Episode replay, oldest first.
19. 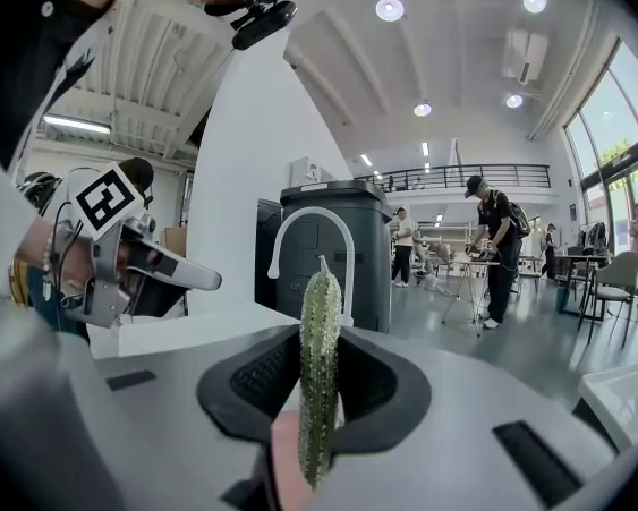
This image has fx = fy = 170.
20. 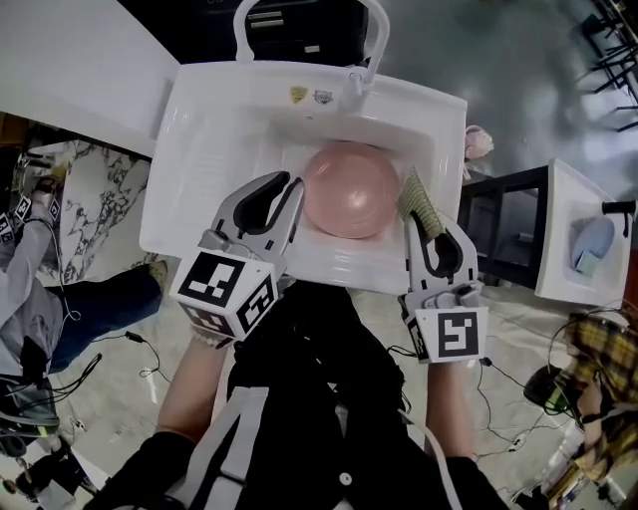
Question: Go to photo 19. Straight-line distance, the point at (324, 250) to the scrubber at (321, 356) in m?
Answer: 0.68 meters

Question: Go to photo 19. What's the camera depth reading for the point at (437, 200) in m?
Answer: 4.53 meters

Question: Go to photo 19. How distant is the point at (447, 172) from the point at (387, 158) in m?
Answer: 1.98 meters

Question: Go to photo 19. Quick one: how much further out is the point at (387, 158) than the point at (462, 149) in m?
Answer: 1.39 meters

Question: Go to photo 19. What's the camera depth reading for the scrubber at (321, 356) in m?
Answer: 0.08 meters

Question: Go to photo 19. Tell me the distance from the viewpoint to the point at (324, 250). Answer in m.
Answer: 0.76 meters

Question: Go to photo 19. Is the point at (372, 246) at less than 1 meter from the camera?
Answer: yes

